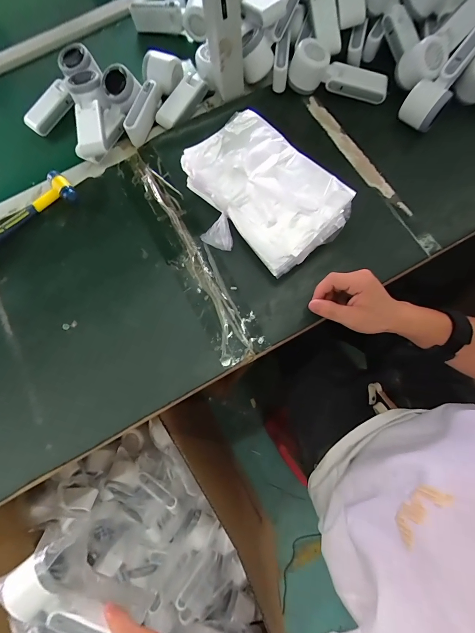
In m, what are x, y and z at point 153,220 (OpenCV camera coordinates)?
(-0.137, -0.157, 0.499)

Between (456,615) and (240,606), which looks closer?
(456,615)

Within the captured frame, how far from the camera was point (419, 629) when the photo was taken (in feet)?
0.665

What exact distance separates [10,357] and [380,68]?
2.489 ft

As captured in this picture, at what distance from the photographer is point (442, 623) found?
0.644 feet

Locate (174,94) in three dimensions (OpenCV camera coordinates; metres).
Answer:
(-0.111, -0.389, 0.534)

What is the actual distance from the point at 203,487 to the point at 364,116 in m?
0.707

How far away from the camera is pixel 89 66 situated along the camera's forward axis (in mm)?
539

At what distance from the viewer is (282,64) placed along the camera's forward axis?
49.3 centimetres

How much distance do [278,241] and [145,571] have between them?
66.5 cm

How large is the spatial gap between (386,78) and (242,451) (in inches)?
42.10

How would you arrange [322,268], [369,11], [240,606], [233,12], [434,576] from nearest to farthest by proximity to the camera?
1. [434,576]
2. [233,12]
3. [369,11]
4. [240,606]
5. [322,268]

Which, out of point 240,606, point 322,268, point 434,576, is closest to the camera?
point 434,576

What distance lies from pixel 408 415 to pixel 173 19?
2.734ft

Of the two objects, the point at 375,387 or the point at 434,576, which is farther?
the point at 375,387

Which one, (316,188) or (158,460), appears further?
(158,460)

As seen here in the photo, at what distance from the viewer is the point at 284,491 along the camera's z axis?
1051 mm

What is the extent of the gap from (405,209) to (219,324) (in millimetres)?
342

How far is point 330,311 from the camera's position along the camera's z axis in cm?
39.4

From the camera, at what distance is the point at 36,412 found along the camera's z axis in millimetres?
473

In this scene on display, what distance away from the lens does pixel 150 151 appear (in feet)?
1.688

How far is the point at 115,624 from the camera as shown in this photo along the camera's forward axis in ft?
1.309

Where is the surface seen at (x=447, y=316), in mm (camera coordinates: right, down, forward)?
(278, 0, 404)
